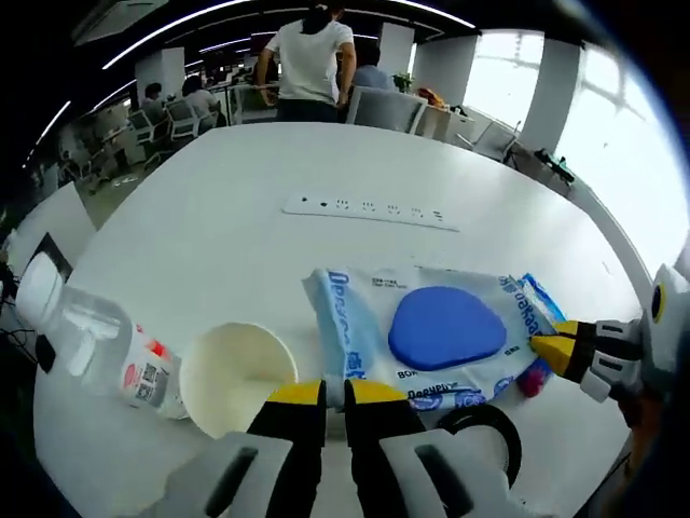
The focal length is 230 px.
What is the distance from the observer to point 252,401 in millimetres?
135

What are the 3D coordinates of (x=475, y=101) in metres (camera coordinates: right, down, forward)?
(2.162, -2.777, 2.396)

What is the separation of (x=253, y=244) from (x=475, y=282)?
229 mm

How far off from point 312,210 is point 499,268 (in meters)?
0.267

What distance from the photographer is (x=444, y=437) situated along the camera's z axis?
0.054m

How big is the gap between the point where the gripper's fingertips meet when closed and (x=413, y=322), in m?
0.053

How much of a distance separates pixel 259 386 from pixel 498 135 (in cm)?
297.4

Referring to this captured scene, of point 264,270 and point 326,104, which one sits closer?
point 264,270

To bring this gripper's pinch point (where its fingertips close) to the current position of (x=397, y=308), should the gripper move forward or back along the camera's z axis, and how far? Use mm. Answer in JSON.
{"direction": "forward", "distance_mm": 21}

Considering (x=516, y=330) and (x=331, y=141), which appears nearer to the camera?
(x=516, y=330)

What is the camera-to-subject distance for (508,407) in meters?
0.142

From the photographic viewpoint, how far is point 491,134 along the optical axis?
70.60 inches

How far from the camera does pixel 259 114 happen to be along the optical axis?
1.718 meters

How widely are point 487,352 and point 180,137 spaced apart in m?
2.878

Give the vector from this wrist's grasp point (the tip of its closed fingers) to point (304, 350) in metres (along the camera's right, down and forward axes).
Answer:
(-0.028, 0.011, 0.050)

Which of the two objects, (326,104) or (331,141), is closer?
(331,141)

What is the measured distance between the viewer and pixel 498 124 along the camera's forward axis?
5.556ft

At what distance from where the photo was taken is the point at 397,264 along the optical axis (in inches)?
9.49

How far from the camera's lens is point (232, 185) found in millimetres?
328

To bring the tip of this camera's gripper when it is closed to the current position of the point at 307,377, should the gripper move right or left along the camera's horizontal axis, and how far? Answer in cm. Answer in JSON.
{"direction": "left", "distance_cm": 2.4}

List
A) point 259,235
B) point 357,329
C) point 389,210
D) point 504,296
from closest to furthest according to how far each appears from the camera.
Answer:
1. point 357,329
2. point 504,296
3. point 259,235
4. point 389,210

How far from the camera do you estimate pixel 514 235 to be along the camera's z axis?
1.040ft

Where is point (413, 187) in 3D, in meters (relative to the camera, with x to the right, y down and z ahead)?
(0.124, -0.151, 0.364)

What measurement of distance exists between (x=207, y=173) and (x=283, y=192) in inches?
7.82

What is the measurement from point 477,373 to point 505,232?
0.311 metres

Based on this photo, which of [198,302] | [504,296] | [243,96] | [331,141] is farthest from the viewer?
[243,96]

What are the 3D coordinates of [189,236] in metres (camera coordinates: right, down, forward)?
(-0.199, -0.048, 0.245)
